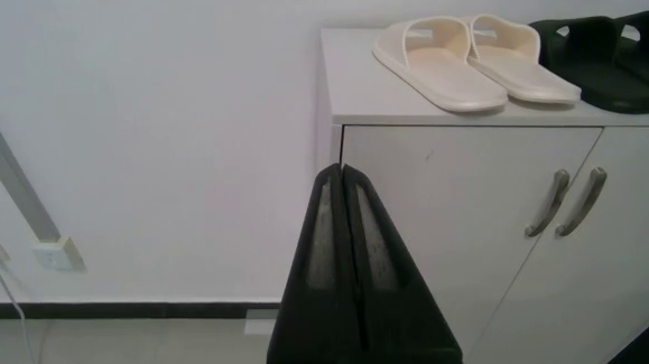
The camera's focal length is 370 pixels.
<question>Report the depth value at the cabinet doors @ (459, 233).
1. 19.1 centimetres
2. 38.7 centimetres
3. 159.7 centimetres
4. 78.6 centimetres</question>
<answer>2</answer>
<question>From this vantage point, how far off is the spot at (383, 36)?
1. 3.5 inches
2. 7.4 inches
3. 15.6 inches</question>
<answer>3</answer>
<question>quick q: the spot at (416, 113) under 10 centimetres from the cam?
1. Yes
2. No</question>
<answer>2</answer>
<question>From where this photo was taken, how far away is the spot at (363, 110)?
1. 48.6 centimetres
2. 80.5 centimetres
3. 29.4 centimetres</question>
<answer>3</answer>
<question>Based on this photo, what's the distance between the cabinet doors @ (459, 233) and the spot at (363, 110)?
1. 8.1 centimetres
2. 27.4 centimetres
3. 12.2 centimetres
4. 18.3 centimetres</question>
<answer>4</answer>
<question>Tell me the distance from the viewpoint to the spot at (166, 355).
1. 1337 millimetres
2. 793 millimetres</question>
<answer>2</answer>
